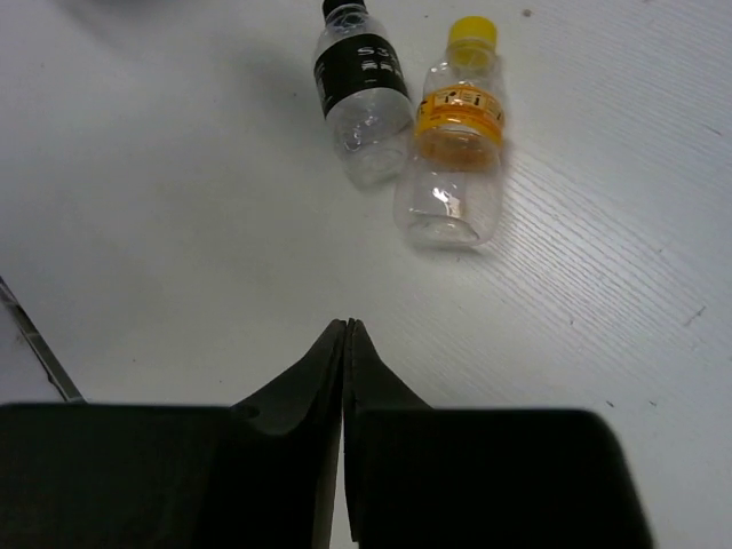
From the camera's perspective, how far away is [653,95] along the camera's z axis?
0.28 metres

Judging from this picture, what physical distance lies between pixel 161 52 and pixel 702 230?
482 millimetres

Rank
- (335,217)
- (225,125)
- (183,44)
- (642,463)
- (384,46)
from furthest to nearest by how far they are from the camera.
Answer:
(183,44)
(225,125)
(335,217)
(384,46)
(642,463)

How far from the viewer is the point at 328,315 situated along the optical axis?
337 mm

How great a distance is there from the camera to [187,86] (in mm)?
422

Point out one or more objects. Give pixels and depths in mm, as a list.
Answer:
- yellow cap (474, 31): 285 mm

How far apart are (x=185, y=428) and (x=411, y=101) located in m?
0.30

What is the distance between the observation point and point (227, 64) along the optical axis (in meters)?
0.41

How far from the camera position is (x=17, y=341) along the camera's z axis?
0.46 metres

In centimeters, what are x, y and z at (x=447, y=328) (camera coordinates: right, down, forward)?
(5.5, 3.2, 30.3)

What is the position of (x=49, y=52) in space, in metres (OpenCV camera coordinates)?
(-0.365, -0.264, 0.510)

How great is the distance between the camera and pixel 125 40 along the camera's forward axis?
18.25 inches

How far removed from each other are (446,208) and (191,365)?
0.25 m

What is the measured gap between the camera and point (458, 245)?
0.30 m

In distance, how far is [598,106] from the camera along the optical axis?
11.26 inches

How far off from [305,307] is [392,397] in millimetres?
264

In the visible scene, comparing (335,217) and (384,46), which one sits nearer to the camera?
(384,46)

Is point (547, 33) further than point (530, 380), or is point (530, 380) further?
point (547, 33)
